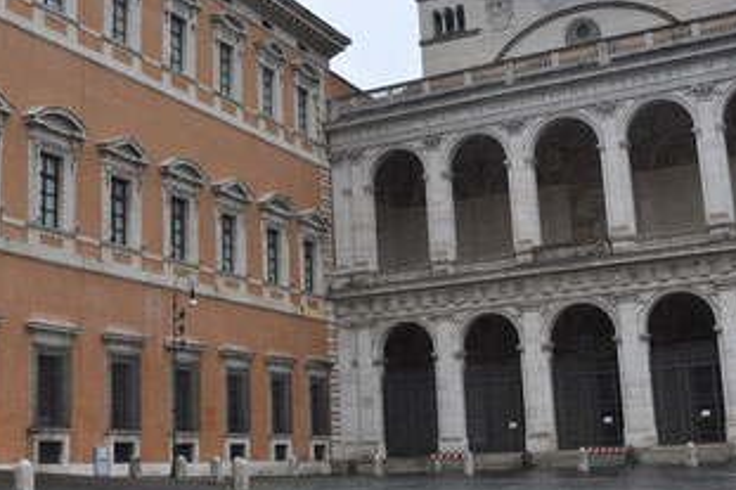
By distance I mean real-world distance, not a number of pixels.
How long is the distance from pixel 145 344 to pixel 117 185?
4207 mm

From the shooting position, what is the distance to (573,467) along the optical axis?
114 feet

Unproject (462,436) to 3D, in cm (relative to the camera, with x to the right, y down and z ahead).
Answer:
(305, 623, 3787)

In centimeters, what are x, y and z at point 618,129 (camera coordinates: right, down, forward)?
(800, -373, 3730)

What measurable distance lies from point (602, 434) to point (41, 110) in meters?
21.9

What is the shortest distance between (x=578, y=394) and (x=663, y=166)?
8.98 metres

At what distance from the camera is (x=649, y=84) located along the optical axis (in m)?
37.0

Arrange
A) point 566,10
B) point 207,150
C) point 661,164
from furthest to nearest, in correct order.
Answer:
point 566,10 > point 661,164 > point 207,150

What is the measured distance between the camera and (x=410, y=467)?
36.7m

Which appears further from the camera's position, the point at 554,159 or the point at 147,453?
the point at 554,159

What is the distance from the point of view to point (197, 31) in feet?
109

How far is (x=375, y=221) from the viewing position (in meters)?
40.4

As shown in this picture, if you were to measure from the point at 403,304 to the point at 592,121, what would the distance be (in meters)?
8.70

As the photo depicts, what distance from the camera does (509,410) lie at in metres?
40.4

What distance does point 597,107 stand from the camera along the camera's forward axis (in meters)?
37.6

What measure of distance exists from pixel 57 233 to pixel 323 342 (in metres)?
13.7

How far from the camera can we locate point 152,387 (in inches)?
1160

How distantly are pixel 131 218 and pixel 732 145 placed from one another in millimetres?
22390

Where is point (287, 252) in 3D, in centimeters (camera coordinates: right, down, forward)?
(-262, 23, 3698)

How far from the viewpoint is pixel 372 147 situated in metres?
40.5

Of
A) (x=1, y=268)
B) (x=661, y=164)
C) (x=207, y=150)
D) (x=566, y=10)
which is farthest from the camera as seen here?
(x=566, y=10)

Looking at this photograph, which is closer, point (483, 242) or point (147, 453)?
point (147, 453)

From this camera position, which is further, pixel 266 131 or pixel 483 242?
pixel 483 242
